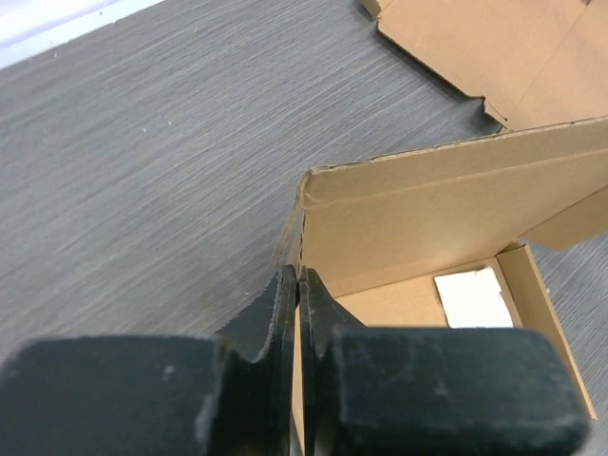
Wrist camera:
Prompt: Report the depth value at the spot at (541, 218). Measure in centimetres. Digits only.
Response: 22.9

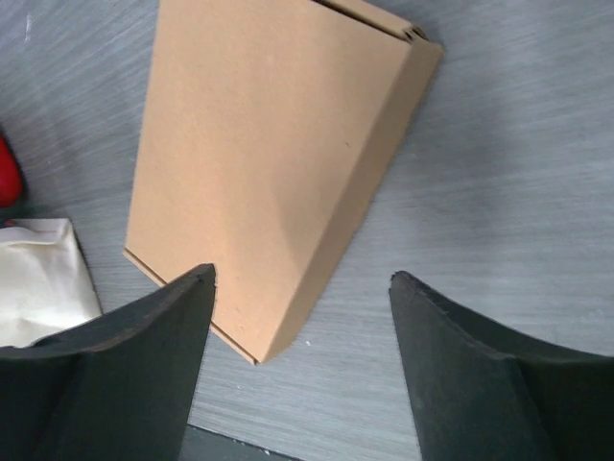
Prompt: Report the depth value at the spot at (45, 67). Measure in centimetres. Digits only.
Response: 30.9

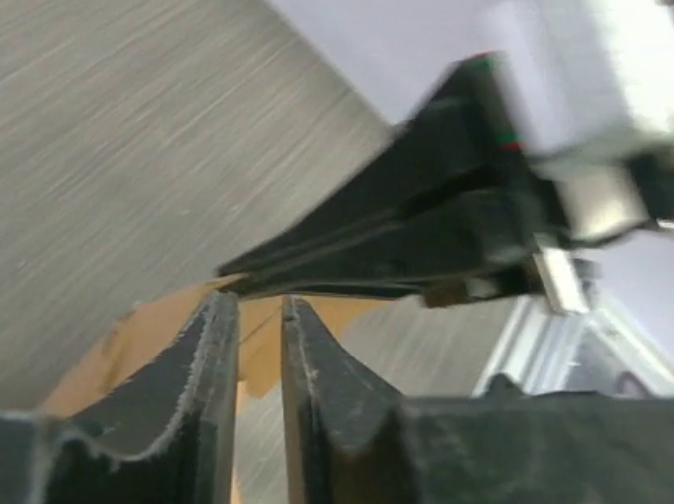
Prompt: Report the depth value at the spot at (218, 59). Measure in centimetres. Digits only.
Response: 63.6

